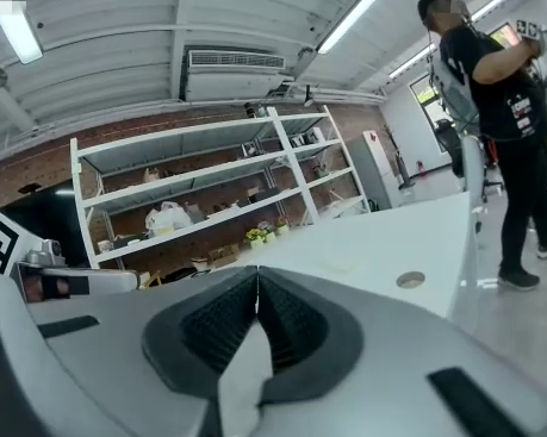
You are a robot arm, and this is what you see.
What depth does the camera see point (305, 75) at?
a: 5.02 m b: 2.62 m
b: 2.62 m
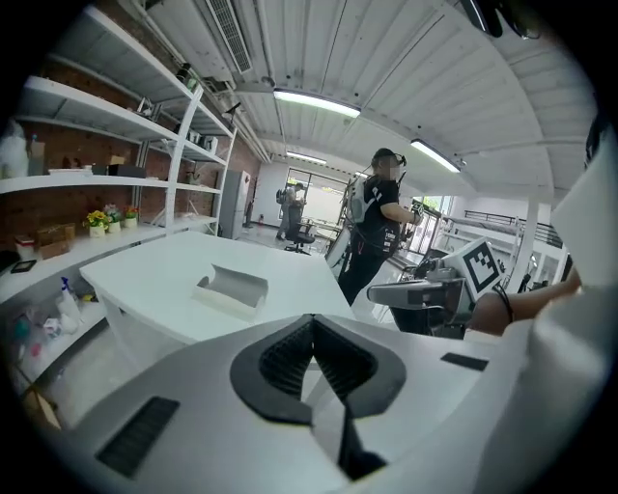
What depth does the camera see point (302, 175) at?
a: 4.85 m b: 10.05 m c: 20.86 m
a: 4.85 m
